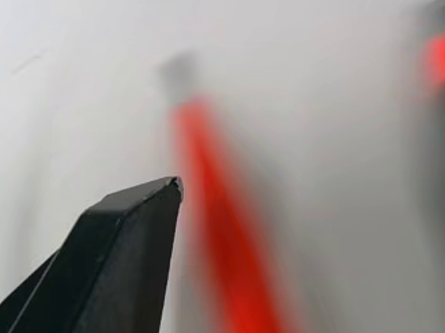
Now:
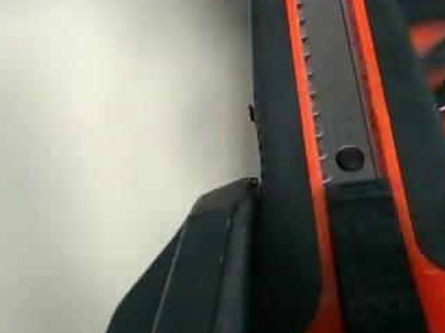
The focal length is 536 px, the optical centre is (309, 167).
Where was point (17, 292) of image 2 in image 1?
[395, 191]
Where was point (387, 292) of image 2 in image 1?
moved
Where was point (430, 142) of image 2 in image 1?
moved
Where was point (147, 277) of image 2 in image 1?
on the gripper
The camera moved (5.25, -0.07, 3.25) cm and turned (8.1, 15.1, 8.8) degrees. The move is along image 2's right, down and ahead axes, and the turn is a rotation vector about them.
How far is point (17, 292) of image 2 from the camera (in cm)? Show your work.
Match in image 1: (395, 191)
Lens distortion: small
Corrected for the turn = (395, 191) rotated by (-8.1, -15.1, -8.8) degrees = (262, 265)
Disparity in x = 262 - 17 = 245 px
Pixels from centre = 262 - 309 = -47 px
Depth = (focal length × move right - pixels from centre × move ahead) / disparity = (536 × 5.25 - (-47) × 3.25) / 245 = (2814 - (-152.75)) / 245 = 2966.75 / 245 = 12.1 cm
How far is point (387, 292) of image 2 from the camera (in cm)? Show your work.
Match in image 1: it moved, so can't triangulate
Depth by eye ≈ 7.8 cm
